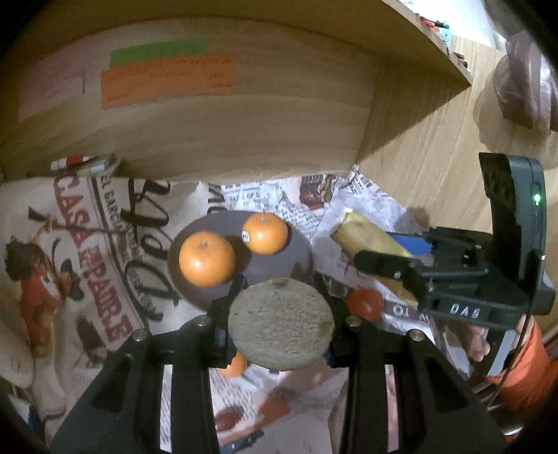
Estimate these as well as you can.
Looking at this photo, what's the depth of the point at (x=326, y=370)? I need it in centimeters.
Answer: Approximately 18.3 cm.
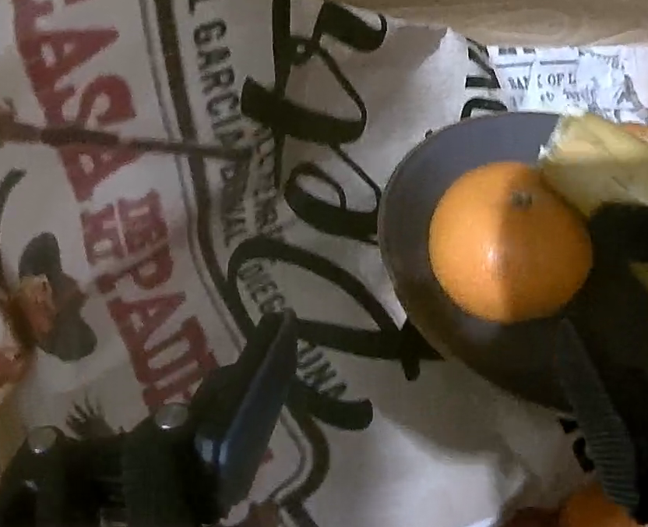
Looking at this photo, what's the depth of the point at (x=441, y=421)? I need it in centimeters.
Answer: Approximately 17.5 cm.
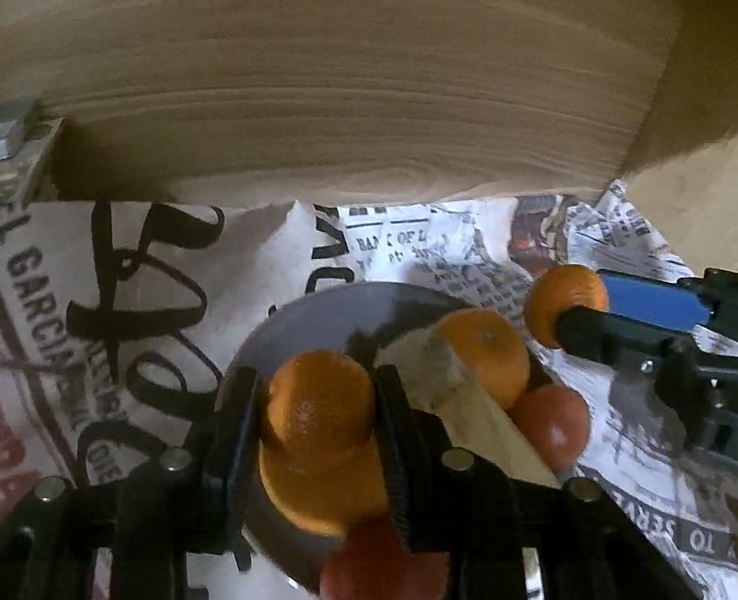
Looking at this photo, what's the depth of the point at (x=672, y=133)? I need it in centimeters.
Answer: Approximately 32.5 cm.
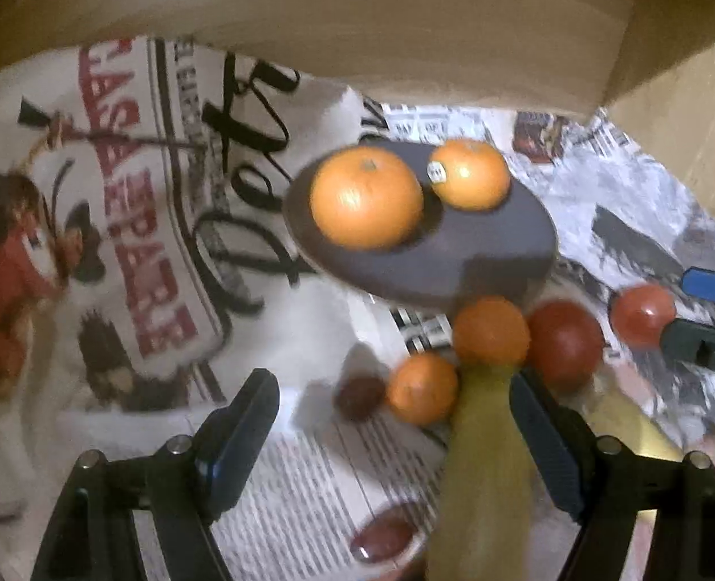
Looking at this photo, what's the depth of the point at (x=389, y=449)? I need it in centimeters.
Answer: Approximately 14.6 cm.
